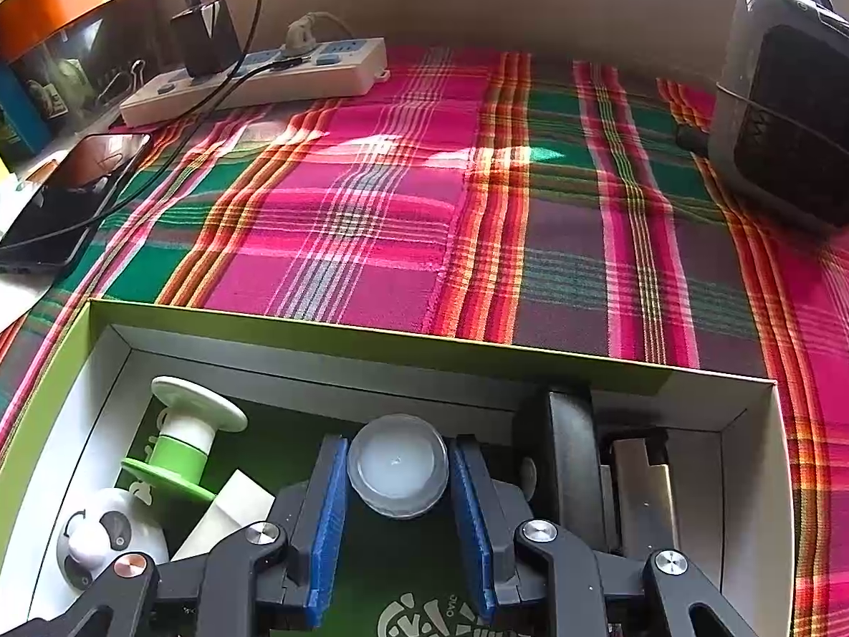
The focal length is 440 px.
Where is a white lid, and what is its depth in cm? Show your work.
Location: (399, 473)
Edges: (397, 414), (397, 518)
Size in the image = 518 - 414 = 104 px
Physical size ≈ 2.8 cm
Depth = focal length * physical size / size in the image = 440 * 2.8 / 104 = 11.8 cm
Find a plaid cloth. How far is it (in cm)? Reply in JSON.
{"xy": [506, 198], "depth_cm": 19.9}
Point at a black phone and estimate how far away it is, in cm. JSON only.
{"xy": [97, 169], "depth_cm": 25.9}
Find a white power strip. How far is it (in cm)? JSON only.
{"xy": [339, 69], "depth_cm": 27.1}
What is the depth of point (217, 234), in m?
0.206
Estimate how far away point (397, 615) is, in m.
0.104
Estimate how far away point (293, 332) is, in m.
0.126
